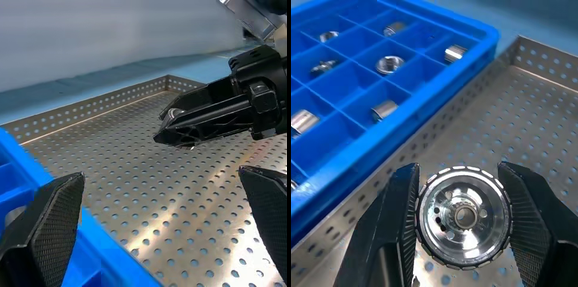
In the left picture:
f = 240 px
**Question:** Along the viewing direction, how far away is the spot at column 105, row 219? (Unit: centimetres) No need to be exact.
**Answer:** 25 cm

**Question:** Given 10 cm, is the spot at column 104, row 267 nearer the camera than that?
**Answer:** no

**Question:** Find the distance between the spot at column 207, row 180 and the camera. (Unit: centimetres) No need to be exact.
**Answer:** 31 cm

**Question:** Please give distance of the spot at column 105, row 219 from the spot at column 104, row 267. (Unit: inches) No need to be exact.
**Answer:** 4 in

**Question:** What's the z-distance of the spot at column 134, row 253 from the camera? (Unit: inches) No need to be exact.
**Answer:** 9 in

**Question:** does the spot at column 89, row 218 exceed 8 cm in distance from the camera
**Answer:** yes

